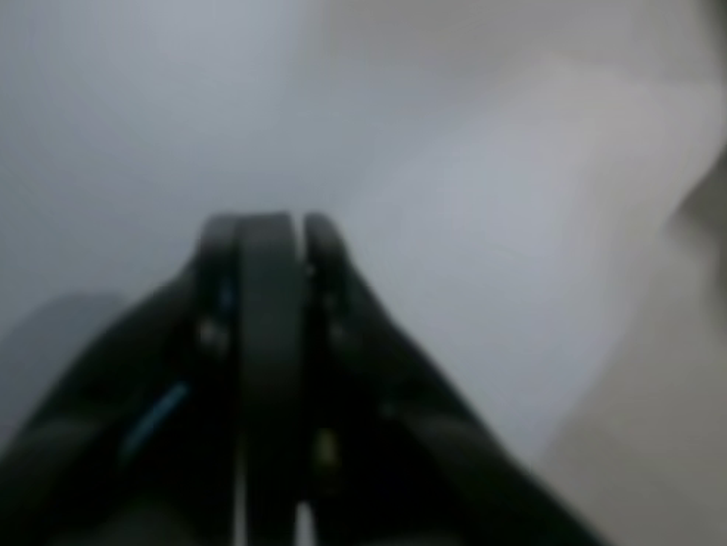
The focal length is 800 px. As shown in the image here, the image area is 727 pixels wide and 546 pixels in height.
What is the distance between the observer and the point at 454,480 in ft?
0.229

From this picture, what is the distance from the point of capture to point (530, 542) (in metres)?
0.064

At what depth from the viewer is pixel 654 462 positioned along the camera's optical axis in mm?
205

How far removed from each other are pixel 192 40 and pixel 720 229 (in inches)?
5.25

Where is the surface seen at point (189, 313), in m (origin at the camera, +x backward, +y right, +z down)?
(-0.093, -0.021, 0.005)

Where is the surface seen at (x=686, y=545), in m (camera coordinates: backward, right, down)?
(-0.206, 0.079, 0.067)

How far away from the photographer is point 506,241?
0.198 metres

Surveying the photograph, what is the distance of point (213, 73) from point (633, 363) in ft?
0.403

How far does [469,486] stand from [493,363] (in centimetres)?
13.1

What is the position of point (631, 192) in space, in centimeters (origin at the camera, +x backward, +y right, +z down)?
(-20.1, 6.2, -1.9)

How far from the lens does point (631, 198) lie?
7.90 inches

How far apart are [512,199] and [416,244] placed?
2.5 centimetres

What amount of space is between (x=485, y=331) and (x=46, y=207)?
0.361ft

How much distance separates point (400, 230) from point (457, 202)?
0.050 feet

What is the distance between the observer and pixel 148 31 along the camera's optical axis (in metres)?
0.187

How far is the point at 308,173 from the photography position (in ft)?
0.629

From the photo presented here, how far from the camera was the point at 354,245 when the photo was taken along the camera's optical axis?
19.4 centimetres

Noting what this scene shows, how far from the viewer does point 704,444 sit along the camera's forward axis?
0.674 ft
